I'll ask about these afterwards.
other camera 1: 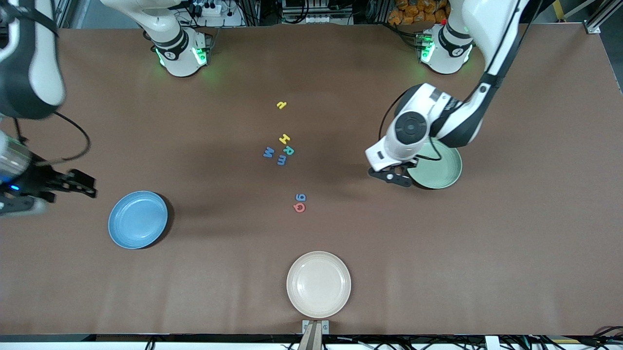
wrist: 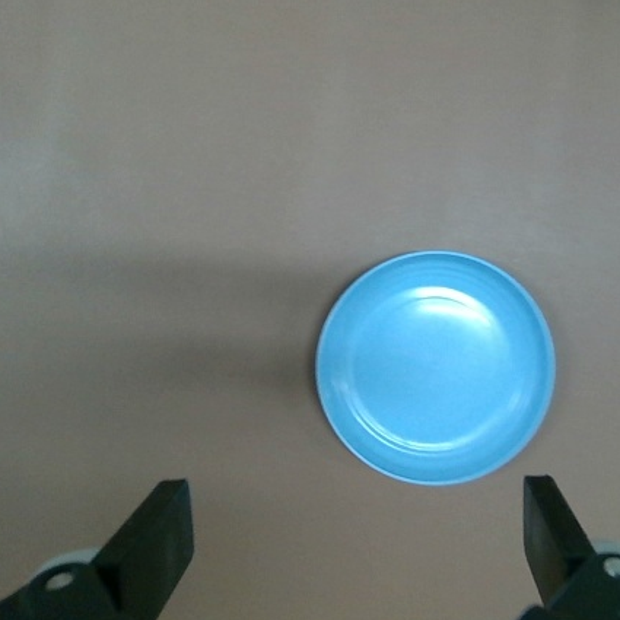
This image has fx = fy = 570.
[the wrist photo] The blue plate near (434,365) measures 199mm across.
